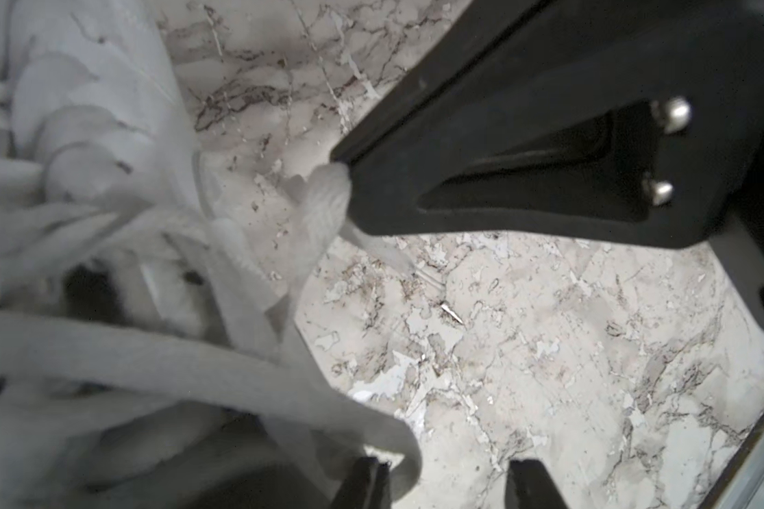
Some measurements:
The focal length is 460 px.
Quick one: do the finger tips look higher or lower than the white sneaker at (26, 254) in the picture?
Lower.

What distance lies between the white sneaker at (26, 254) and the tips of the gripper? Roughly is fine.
9 cm.

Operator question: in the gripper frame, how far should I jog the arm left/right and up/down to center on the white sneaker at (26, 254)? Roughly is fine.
7 cm to the left and 5 cm up.

